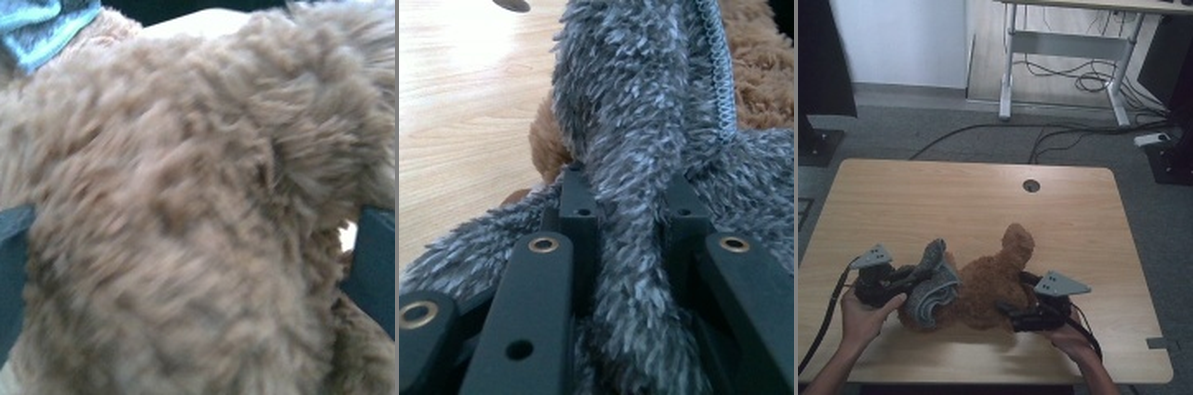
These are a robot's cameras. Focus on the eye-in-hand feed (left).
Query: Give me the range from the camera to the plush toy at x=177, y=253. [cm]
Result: 8.2 centimeters
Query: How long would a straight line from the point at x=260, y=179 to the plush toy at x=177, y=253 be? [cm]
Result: 2.6 centimeters
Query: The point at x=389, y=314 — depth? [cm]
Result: 8.7 centimeters
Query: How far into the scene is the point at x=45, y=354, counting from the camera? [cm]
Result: 8.4 centimeters
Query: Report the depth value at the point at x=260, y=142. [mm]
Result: 89 millimeters
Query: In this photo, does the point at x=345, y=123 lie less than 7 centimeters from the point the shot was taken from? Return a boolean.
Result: False
